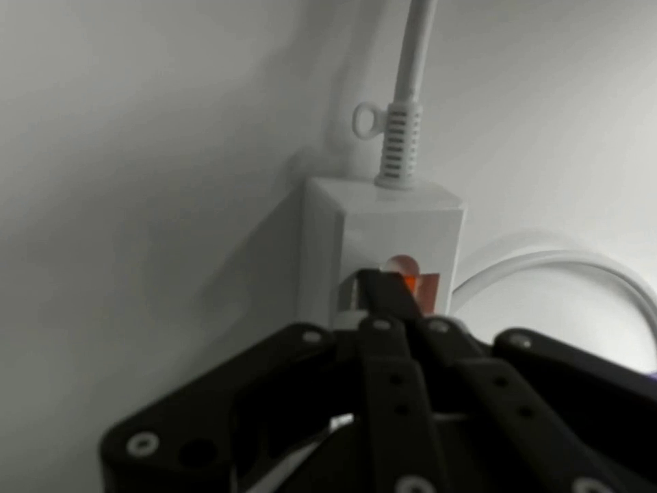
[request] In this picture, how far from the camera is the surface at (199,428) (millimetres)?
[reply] The camera is 88 mm from the surface at (199,428).
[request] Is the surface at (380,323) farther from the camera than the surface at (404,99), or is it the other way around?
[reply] The surface at (404,99) is the more distant one.
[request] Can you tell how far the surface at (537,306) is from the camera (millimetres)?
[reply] Maybe 263 mm.
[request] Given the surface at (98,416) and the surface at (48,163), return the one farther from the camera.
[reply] The surface at (98,416), I'd say.
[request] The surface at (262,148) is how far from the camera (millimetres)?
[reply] Depth: 189 mm.
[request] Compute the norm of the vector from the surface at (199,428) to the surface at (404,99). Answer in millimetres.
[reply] They're about 129 mm apart.
